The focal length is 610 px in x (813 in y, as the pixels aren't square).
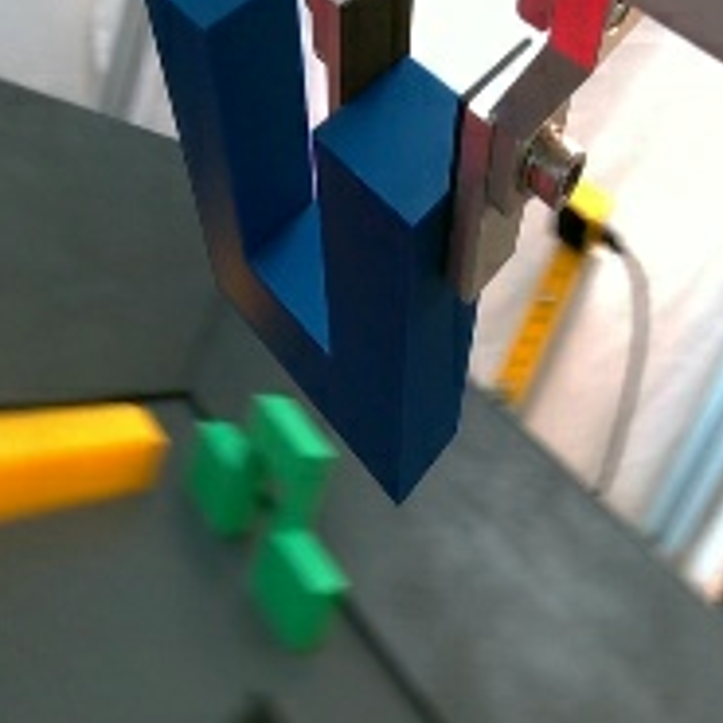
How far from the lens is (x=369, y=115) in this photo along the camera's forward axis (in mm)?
135

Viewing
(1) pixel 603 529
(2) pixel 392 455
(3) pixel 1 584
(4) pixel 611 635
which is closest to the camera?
(2) pixel 392 455

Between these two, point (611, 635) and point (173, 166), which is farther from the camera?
point (173, 166)

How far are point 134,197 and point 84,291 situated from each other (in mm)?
92

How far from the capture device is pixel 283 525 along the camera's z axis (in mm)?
473

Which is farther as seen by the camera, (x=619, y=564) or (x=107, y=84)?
(x=107, y=84)

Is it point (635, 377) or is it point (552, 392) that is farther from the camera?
point (552, 392)

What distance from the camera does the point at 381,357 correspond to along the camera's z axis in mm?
155

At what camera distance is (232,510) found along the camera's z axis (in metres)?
0.507

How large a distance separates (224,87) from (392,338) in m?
0.068

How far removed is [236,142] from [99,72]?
879 mm

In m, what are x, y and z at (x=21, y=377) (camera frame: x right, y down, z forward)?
(-0.272, 0.009, 0.496)

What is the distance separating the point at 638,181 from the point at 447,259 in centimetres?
52.5

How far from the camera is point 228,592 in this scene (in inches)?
18.63

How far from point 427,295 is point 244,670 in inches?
13.73

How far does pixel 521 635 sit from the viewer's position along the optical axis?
0.491 meters

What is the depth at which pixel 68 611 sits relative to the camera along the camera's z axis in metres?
0.392

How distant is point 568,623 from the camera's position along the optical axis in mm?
491

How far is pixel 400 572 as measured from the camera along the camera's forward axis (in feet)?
1.727

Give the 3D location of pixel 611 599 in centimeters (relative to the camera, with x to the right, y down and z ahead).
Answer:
(20.3, 14.5, 49.4)

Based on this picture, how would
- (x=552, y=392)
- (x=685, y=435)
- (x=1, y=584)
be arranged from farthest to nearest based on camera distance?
1. (x=552, y=392)
2. (x=685, y=435)
3. (x=1, y=584)

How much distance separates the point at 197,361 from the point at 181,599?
0.793 feet

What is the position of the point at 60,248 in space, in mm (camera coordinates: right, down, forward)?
(-259, -74, 530)
